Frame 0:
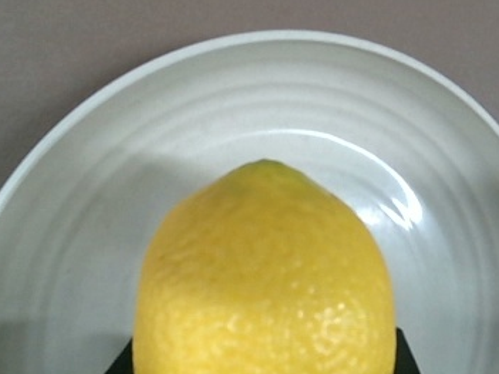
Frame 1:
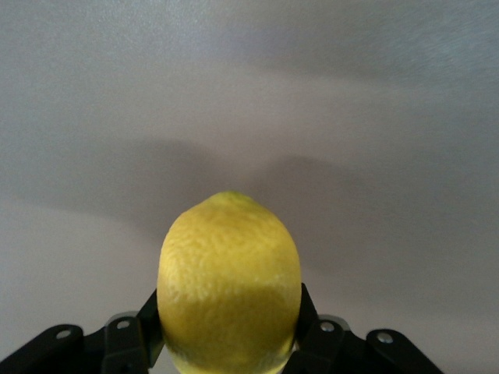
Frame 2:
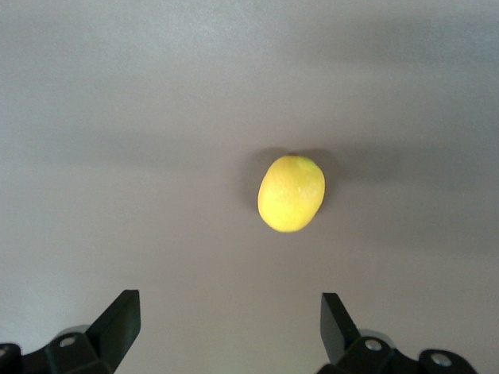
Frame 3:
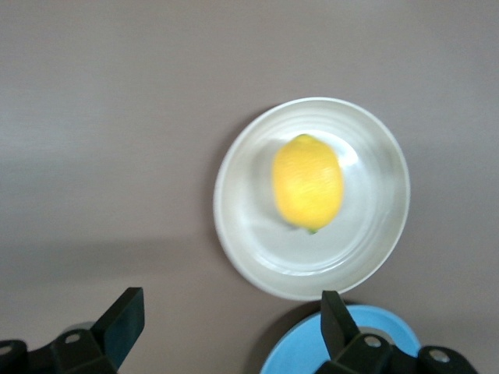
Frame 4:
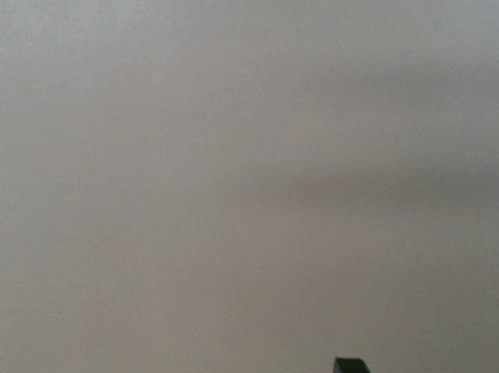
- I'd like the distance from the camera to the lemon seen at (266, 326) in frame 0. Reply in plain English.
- The lemon seen at (266, 326) in frame 0 appears at a camera distance of 10.6 cm.
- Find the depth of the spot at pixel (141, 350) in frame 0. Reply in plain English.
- From where the picture was taken, the spot at pixel (141, 350) in frame 0 is about 12.1 cm away.
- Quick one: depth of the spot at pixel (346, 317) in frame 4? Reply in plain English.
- Seen from the camera, the spot at pixel (346, 317) in frame 4 lies at a depth of 62.2 cm.
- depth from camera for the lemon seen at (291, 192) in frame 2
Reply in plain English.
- The picture puts the lemon seen at (291, 192) in frame 2 at a depth of 28.4 cm.
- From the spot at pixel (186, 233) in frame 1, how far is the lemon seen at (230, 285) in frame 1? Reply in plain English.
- A straight line from the spot at pixel (186, 233) in frame 1 to the lemon seen at (230, 285) in frame 1 would be 2.6 cm long.
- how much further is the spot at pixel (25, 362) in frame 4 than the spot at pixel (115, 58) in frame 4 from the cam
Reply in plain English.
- The extra depth of the spot at pixel (25, 362) in frame 4 over the spot at pixel (115, 58) in frame 4 is 8.7 cm.
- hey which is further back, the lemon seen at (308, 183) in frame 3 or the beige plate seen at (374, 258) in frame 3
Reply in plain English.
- Comparing the lemon seen at (308, 183) in frame 3 with the beige plate seen at (374, 258) in frame 3, the object at greater depth is the beige plate.
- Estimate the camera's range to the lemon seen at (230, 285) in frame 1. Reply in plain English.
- The camera's distance to the lemon seen at (230, 285) in frame 1 comes out to 10.6 cm.
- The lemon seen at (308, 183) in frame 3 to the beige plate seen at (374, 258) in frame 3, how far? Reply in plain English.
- Between the lemon seen at (308, 183) in frame 3 and the beige plate seen at (374, 258) in frame 3, the distance is 13.3 cm.
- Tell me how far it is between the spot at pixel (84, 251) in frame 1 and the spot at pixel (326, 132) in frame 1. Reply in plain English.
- Measured in 3D, the distance from the spot at pixel (84, 251) in frame 1 to the spot at pixel (326, 132) in frame 1 is 20.2 cm.
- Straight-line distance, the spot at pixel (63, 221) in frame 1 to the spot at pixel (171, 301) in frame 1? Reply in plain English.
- The direct distance between the spot at pixel (63, 221) in frame 1 and the spot at pixel (171, 301) in frame 1 works out to 15.7 cm.
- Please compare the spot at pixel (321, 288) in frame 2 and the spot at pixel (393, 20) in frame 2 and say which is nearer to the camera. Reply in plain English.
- Between the spot at pixel (321, 288) in frame 2 and the spot at pixel (393, 20) in frame 2, the one closer to the camera is the spot at pixel (393, 20) in frame 2.
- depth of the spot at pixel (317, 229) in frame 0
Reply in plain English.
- From where the picture was taken, the spot at pixel (317, 229) in frame 0 is about 11.5 cm away.
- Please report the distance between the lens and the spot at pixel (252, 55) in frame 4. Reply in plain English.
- The spot at pixel (252, 55) in frame 4 lies at roughly 54.4 cm from the camera.
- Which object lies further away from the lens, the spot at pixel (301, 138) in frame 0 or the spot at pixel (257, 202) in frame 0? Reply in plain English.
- In terms of distance to the camera, between the spot at pixel (301, 138) in frame 0 and the spot at pixel (257, 202) in frame 0 the larger belongs to the spot at pixel (301, 138) in frame 0.
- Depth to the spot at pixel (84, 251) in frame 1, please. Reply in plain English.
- The depth of the spot at pixel (84, 251) in frame 1 is 23.6 cm.
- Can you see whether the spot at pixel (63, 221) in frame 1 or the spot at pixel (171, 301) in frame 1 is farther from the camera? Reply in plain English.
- Depth comparison of the spot at pixel (63, 221) in frame 1 and the spot at pixel (171, 301) in frame 1: the farther is the spot at pixel (63, 221) in frame 1.
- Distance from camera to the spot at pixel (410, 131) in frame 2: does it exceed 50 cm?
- no
